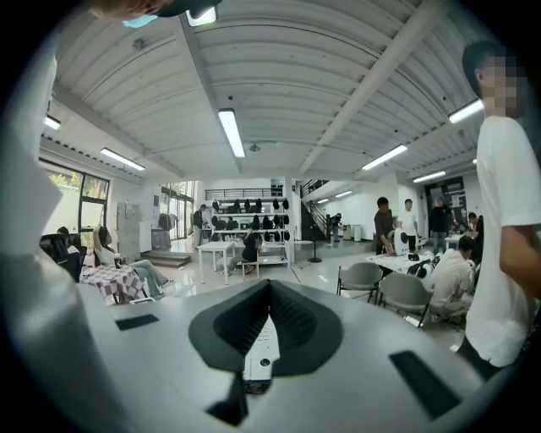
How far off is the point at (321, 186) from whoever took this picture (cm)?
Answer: Depth: 529.6 cm.
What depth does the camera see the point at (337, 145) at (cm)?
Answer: About 259.7 cm from the camera.
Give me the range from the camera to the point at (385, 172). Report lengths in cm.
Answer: It's roughly 352.1 cm from the lens.
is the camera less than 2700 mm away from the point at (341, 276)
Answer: yep
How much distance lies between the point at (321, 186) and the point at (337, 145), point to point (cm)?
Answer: Estimated: 279.5 cm.
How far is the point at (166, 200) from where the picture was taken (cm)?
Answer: I'd say 451.4 cm.
